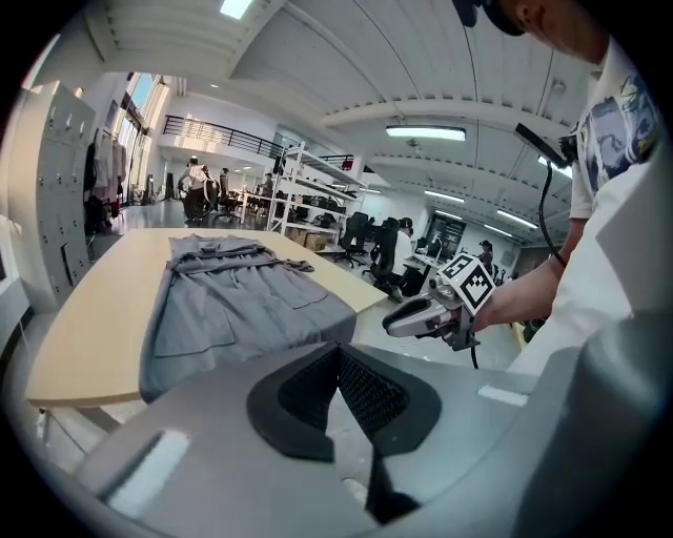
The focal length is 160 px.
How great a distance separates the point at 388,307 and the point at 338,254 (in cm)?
207.3

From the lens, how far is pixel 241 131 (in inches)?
202.29

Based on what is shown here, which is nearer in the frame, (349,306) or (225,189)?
(349,306)

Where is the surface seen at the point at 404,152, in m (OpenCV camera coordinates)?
(1.656, -2.713, 3.124)

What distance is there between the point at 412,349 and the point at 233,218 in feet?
15.557

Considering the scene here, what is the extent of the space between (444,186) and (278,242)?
537.4 cm

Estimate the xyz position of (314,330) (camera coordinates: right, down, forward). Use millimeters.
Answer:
(-45, 146, 345)

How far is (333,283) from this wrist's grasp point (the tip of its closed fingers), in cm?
50.5

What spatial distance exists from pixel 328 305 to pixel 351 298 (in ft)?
0.372

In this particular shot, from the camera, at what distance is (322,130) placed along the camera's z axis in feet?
8.948

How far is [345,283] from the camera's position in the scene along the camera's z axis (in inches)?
25.39

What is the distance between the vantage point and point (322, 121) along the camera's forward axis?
8.109 ft

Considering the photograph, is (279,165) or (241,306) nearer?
(241,306)

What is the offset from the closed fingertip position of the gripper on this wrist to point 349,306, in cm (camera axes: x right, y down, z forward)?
(3.7, 6.8, 36.4)

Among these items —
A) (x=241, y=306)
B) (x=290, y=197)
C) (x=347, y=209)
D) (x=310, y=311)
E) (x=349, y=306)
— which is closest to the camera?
(x=241, y=306)

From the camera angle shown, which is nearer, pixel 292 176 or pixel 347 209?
pixel 292 176

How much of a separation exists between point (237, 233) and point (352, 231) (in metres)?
2.479

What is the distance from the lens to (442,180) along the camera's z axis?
12.022ft

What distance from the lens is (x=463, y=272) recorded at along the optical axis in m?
0.203

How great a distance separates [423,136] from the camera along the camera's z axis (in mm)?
1723

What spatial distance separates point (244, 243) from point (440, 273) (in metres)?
0.807

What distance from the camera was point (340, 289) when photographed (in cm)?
57.6

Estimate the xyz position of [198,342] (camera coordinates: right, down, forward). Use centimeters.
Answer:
(-23.4, 13.0, 20.7)

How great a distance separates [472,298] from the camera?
193 millimetres

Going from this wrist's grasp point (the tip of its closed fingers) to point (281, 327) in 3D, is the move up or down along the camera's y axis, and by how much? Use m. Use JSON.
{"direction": "down", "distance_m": 0.075}

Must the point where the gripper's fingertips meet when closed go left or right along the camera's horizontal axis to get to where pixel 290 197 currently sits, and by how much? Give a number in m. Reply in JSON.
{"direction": "left", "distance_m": 0.703}

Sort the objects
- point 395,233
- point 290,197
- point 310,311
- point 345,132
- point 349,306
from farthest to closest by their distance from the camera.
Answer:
point 345,132 → point 290,197 → point 395,233 → point 349,306 → point 310,311
